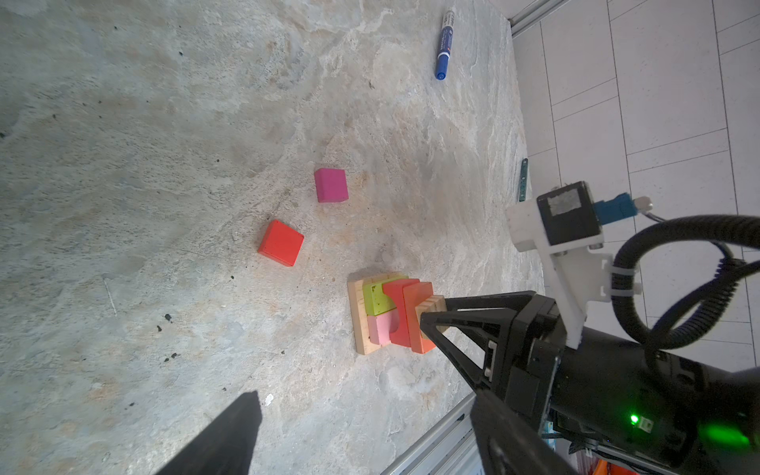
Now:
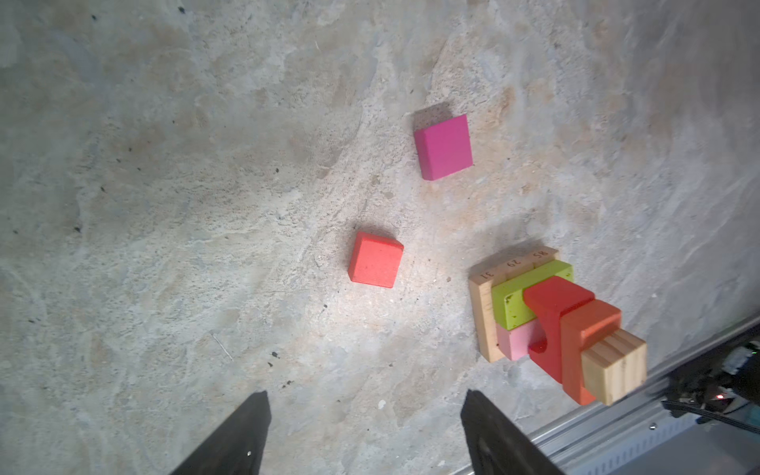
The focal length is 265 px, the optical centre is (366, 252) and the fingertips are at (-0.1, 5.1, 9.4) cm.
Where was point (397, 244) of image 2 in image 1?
[299, 233]
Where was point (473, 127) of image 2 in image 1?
[348, 183]
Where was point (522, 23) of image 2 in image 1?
[370, 144]
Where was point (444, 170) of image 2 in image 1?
[332, 198]
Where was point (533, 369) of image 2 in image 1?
[397, 377]
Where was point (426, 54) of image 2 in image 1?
[323, 137]
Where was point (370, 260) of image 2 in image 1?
[279, 238]
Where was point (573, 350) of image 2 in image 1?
[412, 309]
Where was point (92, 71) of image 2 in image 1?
[95, 49]
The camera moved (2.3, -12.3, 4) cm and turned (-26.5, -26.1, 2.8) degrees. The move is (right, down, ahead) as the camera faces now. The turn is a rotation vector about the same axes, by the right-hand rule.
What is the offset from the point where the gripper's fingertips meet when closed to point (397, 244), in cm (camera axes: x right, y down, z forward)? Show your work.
In image 1: (299, 233)
Lens distortion: small
With the camera's turn undone = (299, 233) rotated by (26.5, 26.1, -2.8) degrees = (419, 95)
Disparity in y = 95 − 244 = -149 px
Pixels from centre = 95 − 252 = -157 px
Depth = (focal length × move down − pixels from centre × move ahead) / disparity = (265 × (-12.3) − (-157) × 4) / (-149) = (-3259.5 − (-628)) / (-149) = -2631.5 / (-149) = 17.7 cm
Right of the camera = (x − centre x) × depth / focal length = (397 − 366) × 17.7 / 265 = 2.1 cm
Down from the camera = (y − centre y) × depth / focal length = (244 − 252) × 17.7 / 265 = -0.5 cm
From the fingertips = (right, down, depth) − fingertips = (2.1, -0.5, 17.7) − (-0.1, 5.1, 9.4) = (2.2, -5.6, 8.3) cm
Would the fingertips close on that exact spot? no
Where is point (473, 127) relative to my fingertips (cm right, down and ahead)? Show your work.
In image 1: (348, 183)
Lens distortion: small
With the camera's turn undone = (348, 183) rotated by (26.5, 26.1, -2.8) degrees = (482, 1)
Disparity in y = 1 − 127 = -126 px
Pixels from centre = 1 − 252 = -251 px
Depth = (focal length × move down − pixels from centre × move ahead) / disparity = (265 × (-12.3) − (-251) × 4) / (-126) = (-3259.5 − (-1004)) / (-126) = -2255.5 / (-126) = 17.9 cm
Right of the camera ≈ 7.3 cm
Down from the camera ≈ -7.9 cm
From the fingertips = (right, down, depth) − fingertips = (7.3, -7.9, 17.9) − (-0.1, 5.1, 9.4) = (7.4, -13.0, 8.5) cm
Would the fingertips close on that exact spot? no
